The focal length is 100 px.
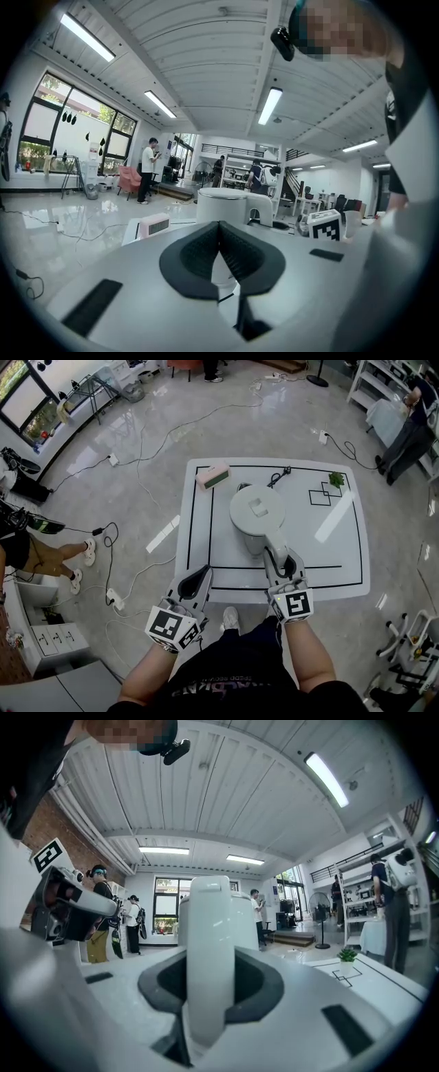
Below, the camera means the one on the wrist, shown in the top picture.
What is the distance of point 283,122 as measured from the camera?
251.1 centimetres

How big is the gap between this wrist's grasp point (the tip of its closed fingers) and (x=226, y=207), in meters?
0.108

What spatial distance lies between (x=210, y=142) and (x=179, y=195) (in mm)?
3002

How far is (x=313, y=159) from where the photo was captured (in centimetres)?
359.6

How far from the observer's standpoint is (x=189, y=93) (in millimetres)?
2084

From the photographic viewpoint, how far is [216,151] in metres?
4.947

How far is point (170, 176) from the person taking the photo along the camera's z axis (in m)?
4.716

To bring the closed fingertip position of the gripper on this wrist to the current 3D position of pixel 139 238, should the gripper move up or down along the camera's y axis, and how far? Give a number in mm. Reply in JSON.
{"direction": "down", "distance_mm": 189}

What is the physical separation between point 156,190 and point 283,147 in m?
5.021

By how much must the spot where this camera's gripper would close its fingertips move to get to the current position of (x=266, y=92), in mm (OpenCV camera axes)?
(983, -1664, 1543)

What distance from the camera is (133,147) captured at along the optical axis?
3.048 m

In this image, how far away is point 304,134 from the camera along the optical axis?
8.649ft

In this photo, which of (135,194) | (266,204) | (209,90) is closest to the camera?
(266,204)

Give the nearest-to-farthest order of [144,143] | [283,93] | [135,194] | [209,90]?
[283,93] → [209,90] → [135,194] → [144,143]

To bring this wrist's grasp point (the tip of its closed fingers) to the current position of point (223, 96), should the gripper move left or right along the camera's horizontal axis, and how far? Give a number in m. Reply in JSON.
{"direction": "right", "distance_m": 0.119}

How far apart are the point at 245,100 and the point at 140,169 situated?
3.644m

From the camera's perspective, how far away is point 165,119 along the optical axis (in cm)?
361.6

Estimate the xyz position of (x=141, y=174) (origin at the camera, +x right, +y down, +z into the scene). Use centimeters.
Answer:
(-250.4, 5.0, 293.1)

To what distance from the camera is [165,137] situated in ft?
14.760

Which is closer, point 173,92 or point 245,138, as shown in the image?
point 173,92

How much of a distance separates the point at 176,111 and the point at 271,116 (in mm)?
2882

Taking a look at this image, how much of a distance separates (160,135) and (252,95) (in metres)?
4.044

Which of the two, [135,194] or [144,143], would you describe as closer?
[135,194]

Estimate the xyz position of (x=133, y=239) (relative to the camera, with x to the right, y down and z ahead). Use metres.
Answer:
(-0.299, 0.240, 0.267)

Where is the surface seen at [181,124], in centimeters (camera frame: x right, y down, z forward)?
(-146.5, -197.6, 392.1)

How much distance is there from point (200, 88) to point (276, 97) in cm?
157.4

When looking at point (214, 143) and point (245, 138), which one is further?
point (214, 143)
